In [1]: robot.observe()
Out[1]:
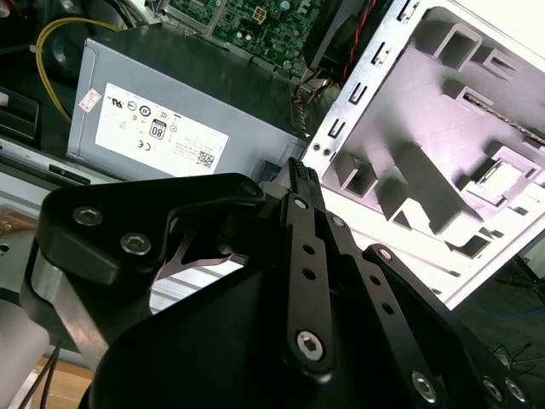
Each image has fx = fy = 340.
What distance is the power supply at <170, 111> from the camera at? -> The depth is 20.5 cm.
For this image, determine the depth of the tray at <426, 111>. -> Estimated at 35.0 cm.
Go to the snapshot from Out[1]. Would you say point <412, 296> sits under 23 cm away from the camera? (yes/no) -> yes
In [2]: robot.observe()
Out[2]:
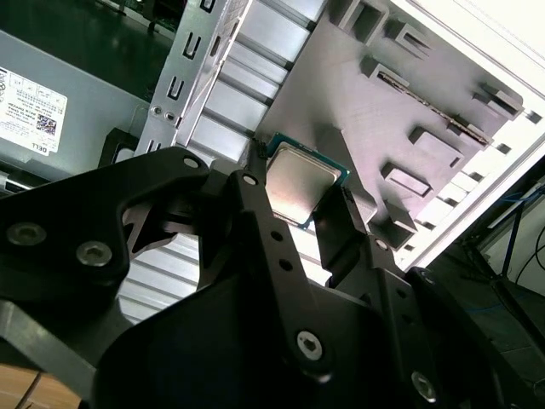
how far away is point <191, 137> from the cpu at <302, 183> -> roughly 24.4 cm
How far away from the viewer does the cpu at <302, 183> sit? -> Maybe 14.9 cm.
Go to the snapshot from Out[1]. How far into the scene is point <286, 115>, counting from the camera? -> Roughly 23.8 cm from the viewpoint.
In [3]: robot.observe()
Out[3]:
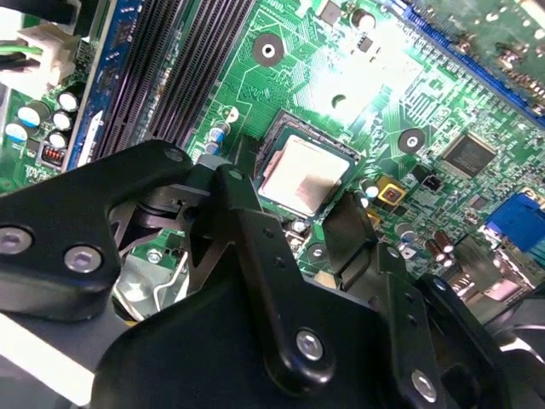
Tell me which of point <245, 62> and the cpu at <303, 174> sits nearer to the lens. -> Point <245, 62> is the nearer one.
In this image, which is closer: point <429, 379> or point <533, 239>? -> Closer: point <429, 379>
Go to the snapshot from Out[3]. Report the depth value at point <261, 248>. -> Maybe 8.2 cm.
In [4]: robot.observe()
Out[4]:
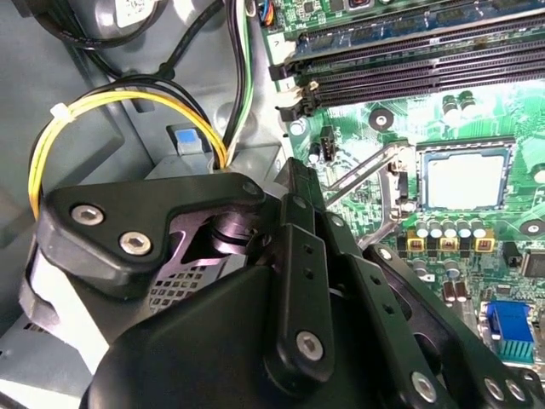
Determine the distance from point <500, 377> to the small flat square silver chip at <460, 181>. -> 11.2 cm or so.
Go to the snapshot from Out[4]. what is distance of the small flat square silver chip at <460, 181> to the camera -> 17.0 cm.
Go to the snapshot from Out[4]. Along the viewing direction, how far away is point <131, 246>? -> 7.1 cm.
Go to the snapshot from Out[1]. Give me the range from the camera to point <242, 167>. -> It's about 22.2 cm away.
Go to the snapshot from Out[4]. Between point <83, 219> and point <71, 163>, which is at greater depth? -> That would be point <71, 163>.
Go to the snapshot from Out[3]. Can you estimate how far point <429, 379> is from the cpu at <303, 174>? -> I get 9.8 cm.
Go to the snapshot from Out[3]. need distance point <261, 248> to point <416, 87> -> They're about 10.4 cm apart.
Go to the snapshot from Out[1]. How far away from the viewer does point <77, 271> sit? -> That's 7.2 cm.
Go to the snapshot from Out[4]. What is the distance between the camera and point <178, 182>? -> That's 9.8 cm.
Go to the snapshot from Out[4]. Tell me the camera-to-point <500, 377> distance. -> Depth: 8.1 cm.
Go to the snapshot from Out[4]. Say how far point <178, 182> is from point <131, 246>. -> I'd say 3.1 cm.
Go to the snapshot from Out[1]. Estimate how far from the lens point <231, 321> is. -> Depth: 7.0 cm.
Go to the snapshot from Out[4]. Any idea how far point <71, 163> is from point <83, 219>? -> Looks like 13.1 cm.
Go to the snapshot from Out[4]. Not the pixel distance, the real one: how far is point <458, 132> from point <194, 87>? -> Estimated: 14.3 cm.
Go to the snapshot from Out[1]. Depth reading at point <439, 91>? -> Approximately 33.9 cm.
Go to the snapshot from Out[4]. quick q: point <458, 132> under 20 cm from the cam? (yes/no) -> yes
